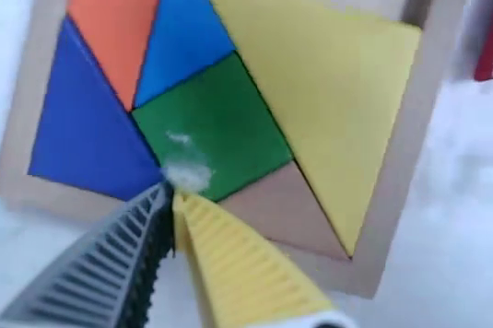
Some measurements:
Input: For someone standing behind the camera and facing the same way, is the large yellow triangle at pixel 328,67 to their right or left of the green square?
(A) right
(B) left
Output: A
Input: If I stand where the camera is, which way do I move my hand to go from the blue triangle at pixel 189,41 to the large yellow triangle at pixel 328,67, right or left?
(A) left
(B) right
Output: B
